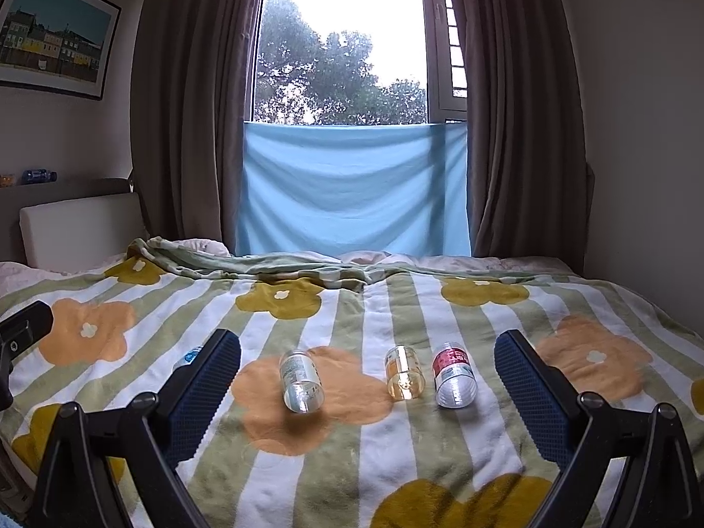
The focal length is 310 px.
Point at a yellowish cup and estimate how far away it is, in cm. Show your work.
Position in the image: (405, 374)
Opposite edges: (386, 375), (421, 370)
Size in pixels = sqrt((421 - 386)^2 + (375 - 370)^2) = 35 px
True size ≈ 5.4 cm
Depth = focal length * true size / size in pixels = 310 * 5.4 / 35 = 47.8 cm
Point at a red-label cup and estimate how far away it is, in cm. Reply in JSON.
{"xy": [454, 377], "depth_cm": 41.5}
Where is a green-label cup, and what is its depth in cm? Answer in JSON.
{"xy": [301, 382], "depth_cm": 41.7}
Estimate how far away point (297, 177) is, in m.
1.381
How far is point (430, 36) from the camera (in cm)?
124.7
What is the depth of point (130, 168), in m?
1.213
